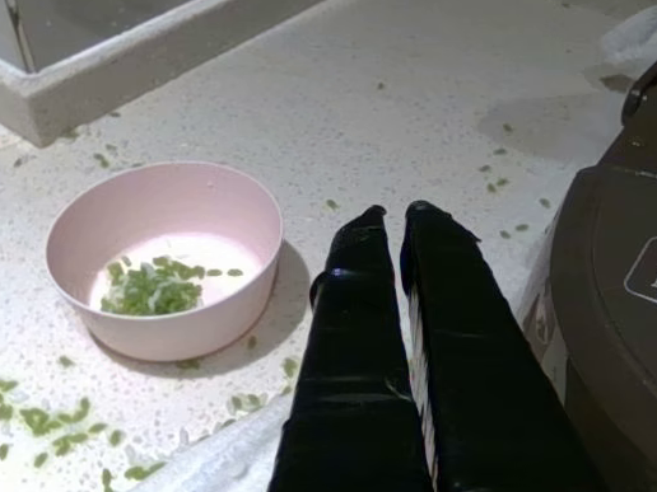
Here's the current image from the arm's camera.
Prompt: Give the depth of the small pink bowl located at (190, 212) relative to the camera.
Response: 45.9 cm

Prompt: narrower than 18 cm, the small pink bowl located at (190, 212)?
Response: yes

